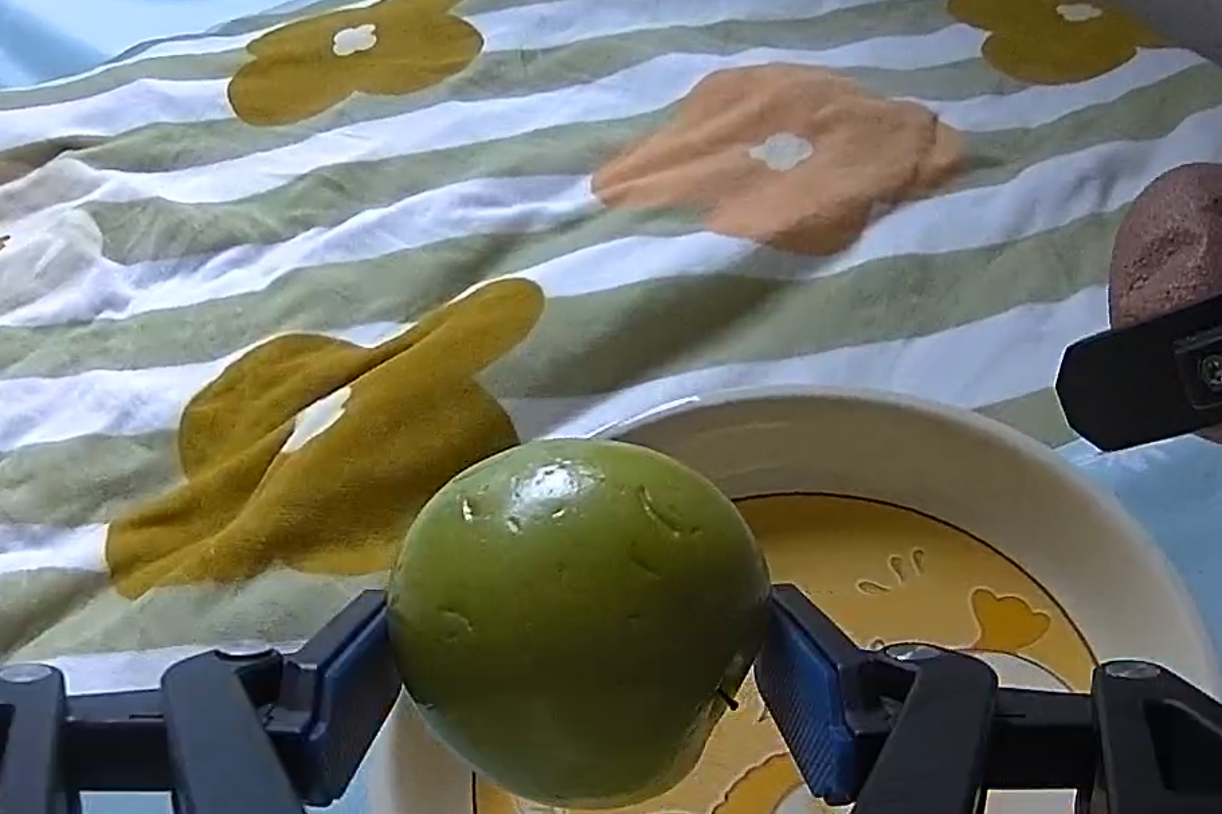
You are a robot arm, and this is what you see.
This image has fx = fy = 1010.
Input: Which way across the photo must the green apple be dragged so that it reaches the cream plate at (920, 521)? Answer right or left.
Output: Right.
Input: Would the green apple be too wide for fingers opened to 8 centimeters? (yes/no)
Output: No.
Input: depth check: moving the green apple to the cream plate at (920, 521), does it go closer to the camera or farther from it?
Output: Farther.
